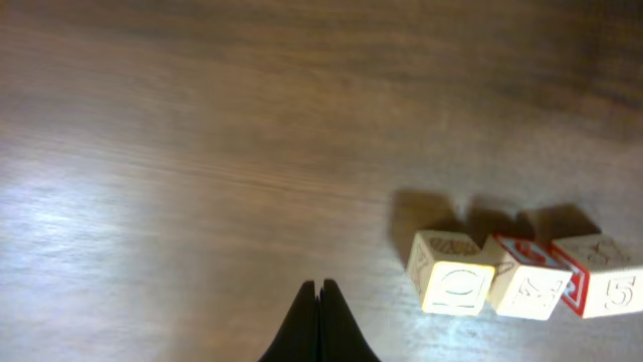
- the pale yellowish block at pixel (449, 269) observed depth: 15.4 cm.
- the pale yellowish block at pixel (449, 269) breadth: 4.3 cm.
